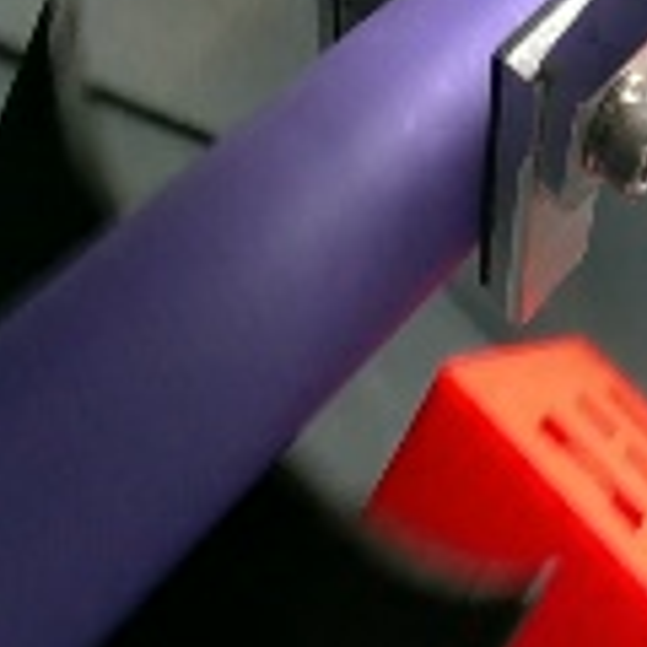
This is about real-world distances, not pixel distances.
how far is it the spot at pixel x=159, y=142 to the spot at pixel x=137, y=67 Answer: Close to 3.0 centimetres.
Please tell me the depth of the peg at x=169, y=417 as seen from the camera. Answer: 10.1 centimetres from the camera.
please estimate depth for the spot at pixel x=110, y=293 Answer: Roughly 10.4 centimetres from the viewpoint.
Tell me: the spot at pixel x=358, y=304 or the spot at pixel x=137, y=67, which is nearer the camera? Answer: Closer: the spot at pixel x=358, y=304
